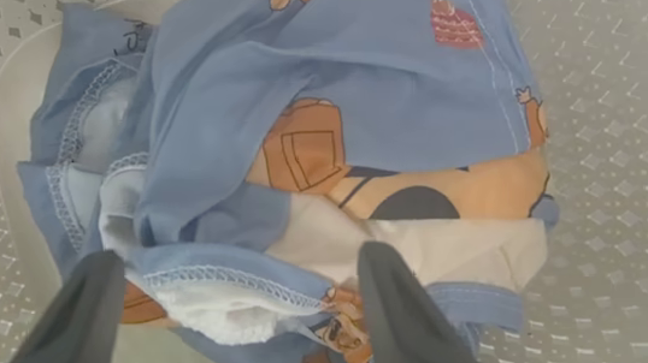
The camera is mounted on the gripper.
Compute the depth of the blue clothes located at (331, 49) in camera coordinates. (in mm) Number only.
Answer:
180
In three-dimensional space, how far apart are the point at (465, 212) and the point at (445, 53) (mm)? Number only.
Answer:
49
